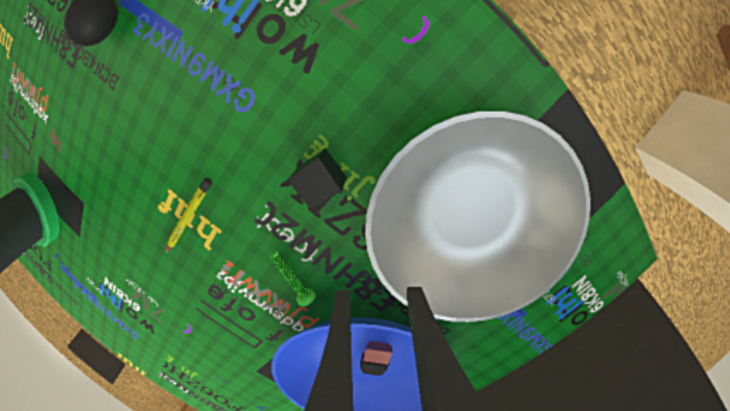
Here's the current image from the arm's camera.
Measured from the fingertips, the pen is sixteen centimetres away.
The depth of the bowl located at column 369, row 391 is thirty centimetres.
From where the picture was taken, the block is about eighteen centimetres away.
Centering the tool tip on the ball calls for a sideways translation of eighteen centimetres left.
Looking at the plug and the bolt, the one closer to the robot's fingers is the bolt.
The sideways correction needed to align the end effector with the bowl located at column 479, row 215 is seven centimetres right.
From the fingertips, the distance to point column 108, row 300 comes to thirty-six centimetres.
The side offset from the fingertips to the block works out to three centimetres left.
